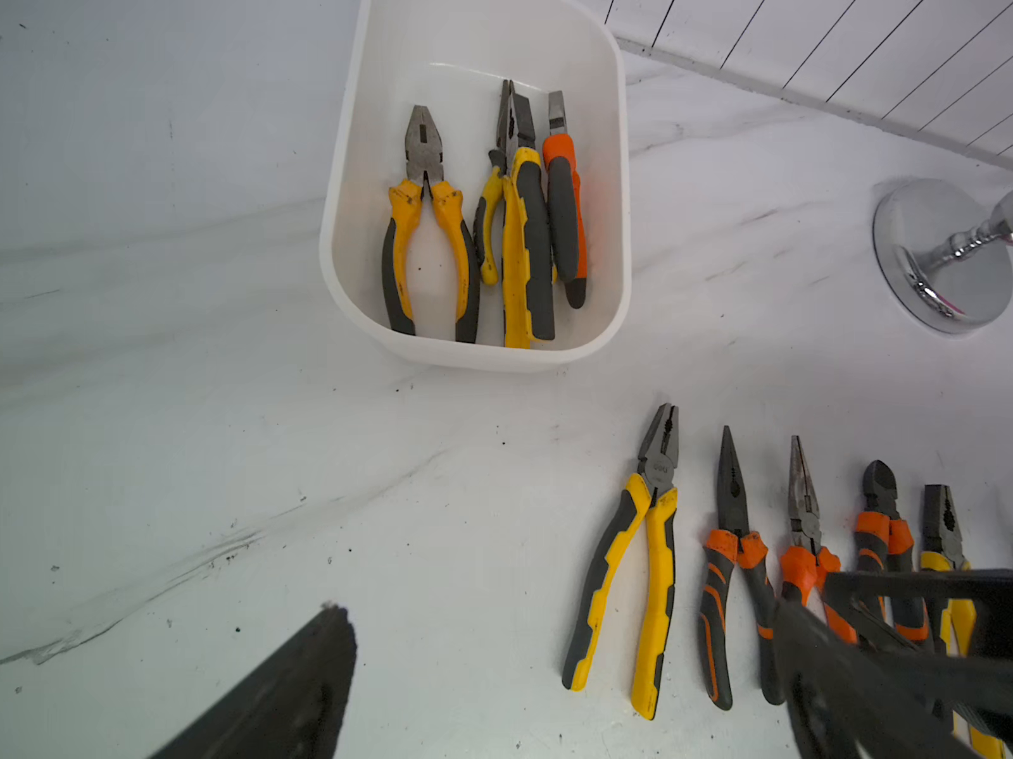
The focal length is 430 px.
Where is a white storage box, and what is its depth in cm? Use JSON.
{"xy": [435, 54], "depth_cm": 31.3}
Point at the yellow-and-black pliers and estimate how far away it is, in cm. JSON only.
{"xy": [650, 494], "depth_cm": 27.5}
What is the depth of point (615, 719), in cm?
25.1
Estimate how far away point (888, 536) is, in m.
0.312
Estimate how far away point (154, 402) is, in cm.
22.6
